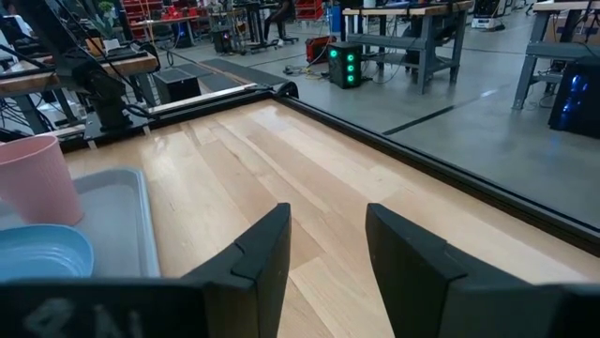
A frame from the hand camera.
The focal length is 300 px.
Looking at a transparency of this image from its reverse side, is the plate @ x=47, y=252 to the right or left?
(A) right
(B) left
A

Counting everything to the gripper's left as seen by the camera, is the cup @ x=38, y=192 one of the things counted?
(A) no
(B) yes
B

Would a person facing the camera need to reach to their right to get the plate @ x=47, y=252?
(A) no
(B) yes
B

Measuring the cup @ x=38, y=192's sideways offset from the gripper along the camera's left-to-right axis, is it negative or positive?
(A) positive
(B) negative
B

